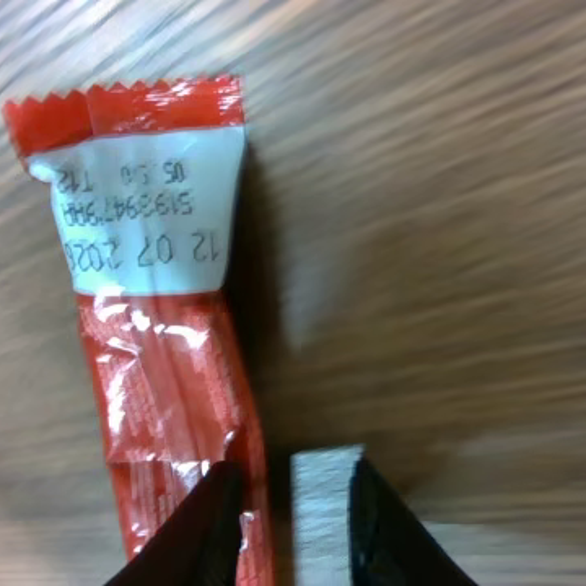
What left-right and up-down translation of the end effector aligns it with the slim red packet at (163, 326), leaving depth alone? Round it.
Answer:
1 inch left, 1 inch up.
